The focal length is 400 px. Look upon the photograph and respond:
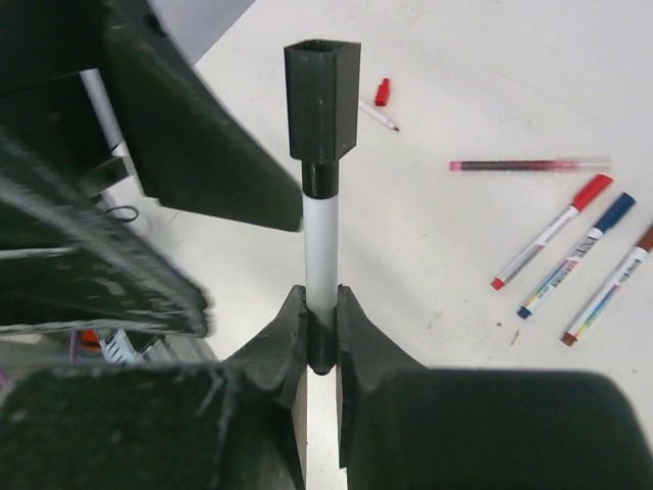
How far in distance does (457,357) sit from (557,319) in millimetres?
90

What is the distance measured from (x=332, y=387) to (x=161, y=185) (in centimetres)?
29.0

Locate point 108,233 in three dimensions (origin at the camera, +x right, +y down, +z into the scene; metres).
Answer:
(-0.049, -0.003, 0.088)

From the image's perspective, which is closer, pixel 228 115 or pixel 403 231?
pixel 228 115

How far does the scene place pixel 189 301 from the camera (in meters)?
0.09

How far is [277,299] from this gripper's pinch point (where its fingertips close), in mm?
300

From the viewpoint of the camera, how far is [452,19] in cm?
48.2

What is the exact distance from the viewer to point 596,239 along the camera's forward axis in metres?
0.34

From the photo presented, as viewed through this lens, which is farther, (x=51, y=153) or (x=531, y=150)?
(x=531, y=150)

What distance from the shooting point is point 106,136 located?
162mm

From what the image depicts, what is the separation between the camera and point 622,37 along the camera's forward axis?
0.40 metres

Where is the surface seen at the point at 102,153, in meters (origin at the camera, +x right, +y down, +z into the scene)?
(-0.091, -0.038, 0.159)

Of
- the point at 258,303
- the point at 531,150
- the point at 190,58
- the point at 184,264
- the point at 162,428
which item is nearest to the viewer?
the point at 162,428

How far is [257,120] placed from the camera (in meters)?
0.55

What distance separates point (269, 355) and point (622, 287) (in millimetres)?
354

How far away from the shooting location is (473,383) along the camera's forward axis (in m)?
0.03

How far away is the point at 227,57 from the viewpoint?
2.029 ft

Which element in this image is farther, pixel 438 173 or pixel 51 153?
pixel 438 173

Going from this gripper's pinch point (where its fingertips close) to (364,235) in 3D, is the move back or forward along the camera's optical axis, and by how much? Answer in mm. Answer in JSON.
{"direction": "forward", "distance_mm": 279}

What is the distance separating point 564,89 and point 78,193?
1.498ft

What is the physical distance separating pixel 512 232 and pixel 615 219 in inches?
3.21

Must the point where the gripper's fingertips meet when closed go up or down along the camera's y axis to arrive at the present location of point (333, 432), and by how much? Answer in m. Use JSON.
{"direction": "down", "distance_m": 0.156}

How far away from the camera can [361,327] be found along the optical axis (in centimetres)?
10.0

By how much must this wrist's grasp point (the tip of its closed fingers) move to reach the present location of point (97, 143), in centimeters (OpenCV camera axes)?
(-9.0, -5.9, 0.7)

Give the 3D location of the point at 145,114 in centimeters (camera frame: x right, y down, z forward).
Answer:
(-6.4, -4.7, 13.8)

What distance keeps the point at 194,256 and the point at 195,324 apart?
0.43m

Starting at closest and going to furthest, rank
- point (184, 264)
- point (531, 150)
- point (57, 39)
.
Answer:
1. point (57, 39)
2. point (531, 150)
3. point (184, 264)
